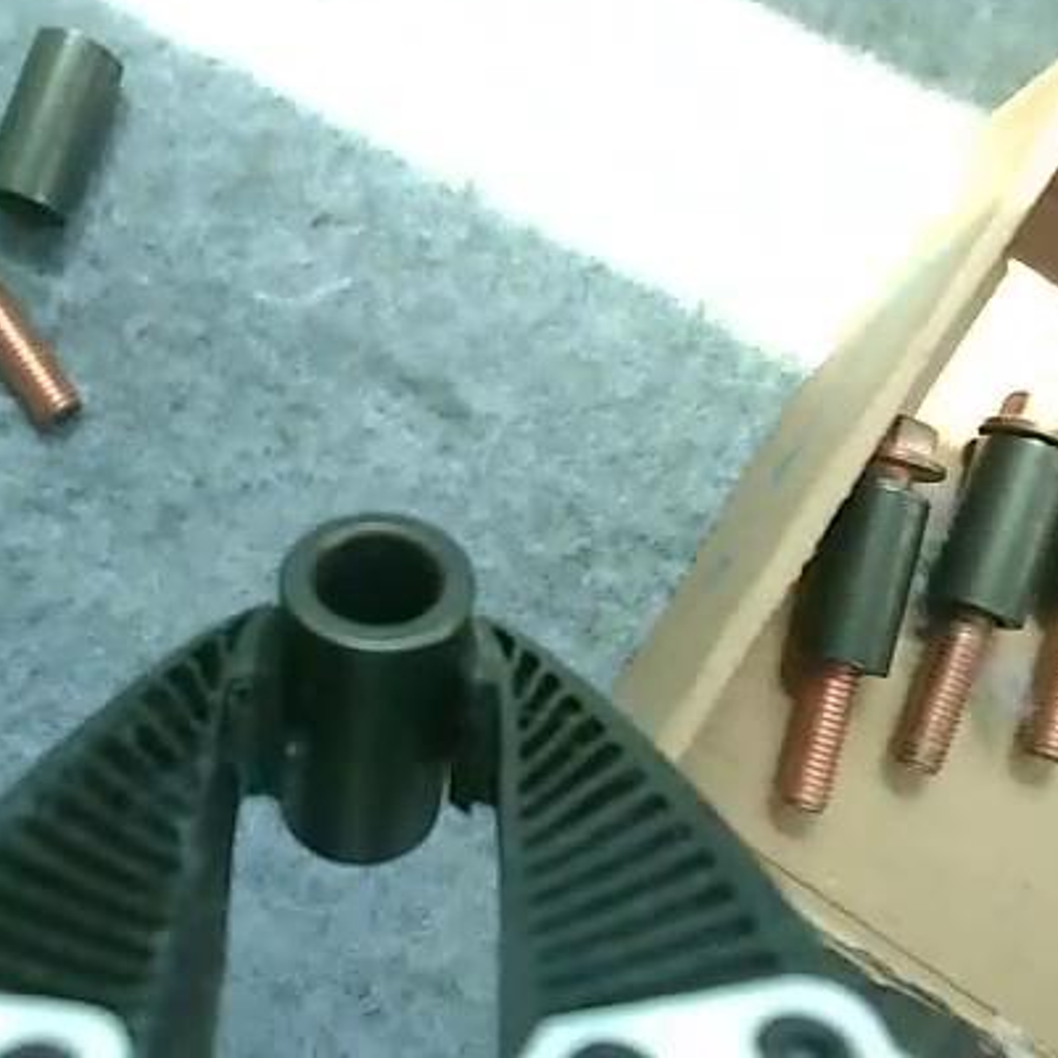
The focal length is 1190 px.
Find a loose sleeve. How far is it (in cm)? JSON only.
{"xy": [51, 120], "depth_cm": 22.6}
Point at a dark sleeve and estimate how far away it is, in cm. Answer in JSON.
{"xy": [352, 771], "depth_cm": 12.1}
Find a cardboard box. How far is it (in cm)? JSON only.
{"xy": [798, 507], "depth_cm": 19.0}
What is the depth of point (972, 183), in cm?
22.4
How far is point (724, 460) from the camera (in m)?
0.239
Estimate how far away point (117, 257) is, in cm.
23.8
